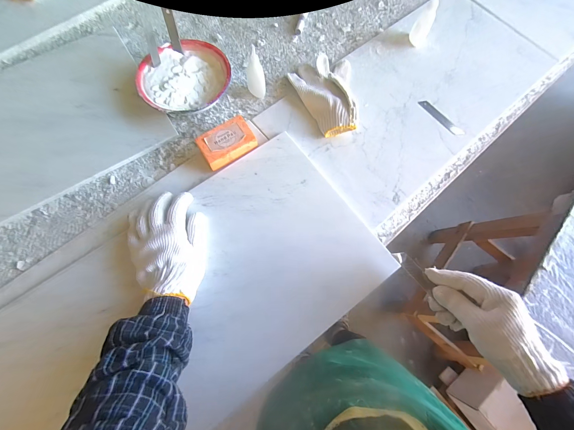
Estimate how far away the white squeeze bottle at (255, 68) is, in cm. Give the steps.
Edges: (252, 44), (260, 99)
Actual size ~ 10.2 cm
Size in pixels = sqrt((260 - 252)**2 + (99 - 44)**2) = 56 px
Focal length ~ 250 px
Depth = focal length * actual size / size in pixels = 250 * 10.2 / 56 = 45.5 cm
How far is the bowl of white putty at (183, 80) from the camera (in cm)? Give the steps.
Edges: (136, 76), (231, 76)
Actual size ~ 18.2 cm
Size in pixels = 231 - 136 = 95 px
Depth = focal length * actual size / size in pixels = 250 * 18.2 / 95 = 47.9 cm
